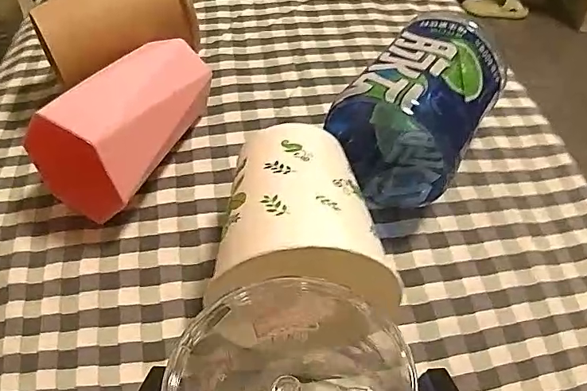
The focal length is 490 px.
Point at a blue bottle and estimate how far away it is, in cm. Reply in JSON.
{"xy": [419, 106], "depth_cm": 20.0}
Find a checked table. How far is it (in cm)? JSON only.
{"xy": [61, 313], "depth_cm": 21.0}
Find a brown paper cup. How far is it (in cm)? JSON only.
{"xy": [113, 15], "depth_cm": 24.3}
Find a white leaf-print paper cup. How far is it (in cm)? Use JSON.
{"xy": [299, 217], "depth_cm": 16.5}
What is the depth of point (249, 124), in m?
0.28
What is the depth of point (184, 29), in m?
0.27
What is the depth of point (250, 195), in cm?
18.3
